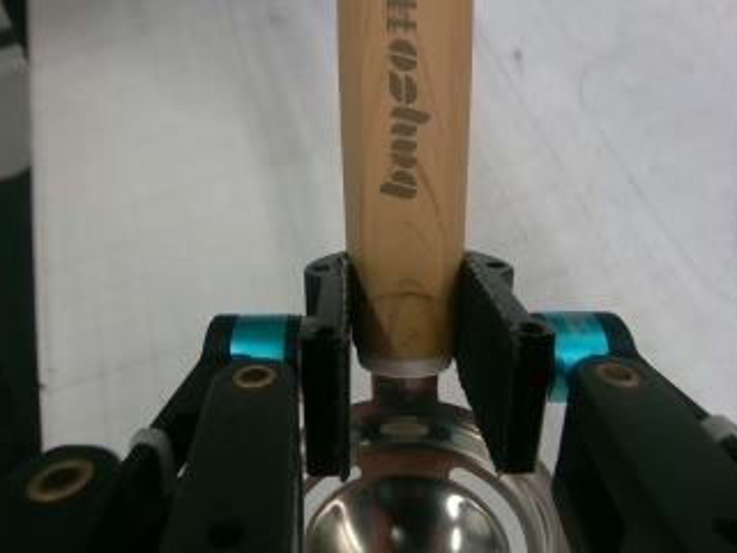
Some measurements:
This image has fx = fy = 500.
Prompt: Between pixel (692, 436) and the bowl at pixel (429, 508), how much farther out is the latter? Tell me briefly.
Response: About 1.1 in further away.

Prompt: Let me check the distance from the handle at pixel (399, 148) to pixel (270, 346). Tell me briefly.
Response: Estimated: 1.5 in.

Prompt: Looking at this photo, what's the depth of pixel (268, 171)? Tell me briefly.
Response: Somewhere near 9.5 in.

